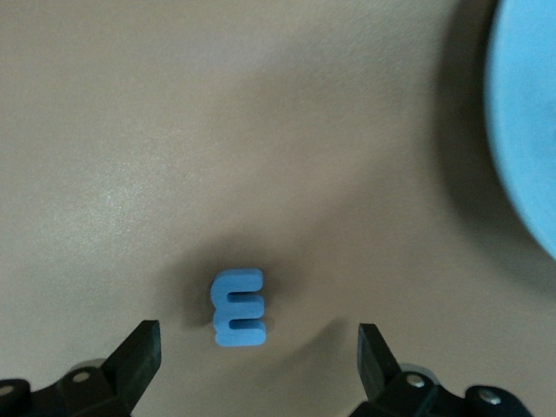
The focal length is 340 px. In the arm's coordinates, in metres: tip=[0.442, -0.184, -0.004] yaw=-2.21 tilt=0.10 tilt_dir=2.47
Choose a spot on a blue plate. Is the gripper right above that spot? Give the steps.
Blue plate: at (519, 76)
Where the gripper would land: (259, 339)
Error right in the picture ≈ 0.110 m
Error up in the picture ≈ 0.119 m
Picture right, in the arm's axes = (cos(yaw), sin(yaw)) = (cos(-2.21), sin(-2.21)) = (-0.597, -0.803)
Picture up, in the arm's axes = (-sin(yaw), cos(yaw)) = (0.803, -0.597)
Move = error right × picture right + error up × picture up = 0.110 × (-0.597, -0.803) + 0.119 × (0.803, -0.597) = (0.030, -0.159) m
Target = tip + move = (0.442, -0.184) + (0.030, -0.159) = (0.472, -0.343) m
Length of the move = √(0.030² + (-0.159)²) = 0.162 m
Lined up (within 0.02 m)? 0.162 ≥ 0.02, so no
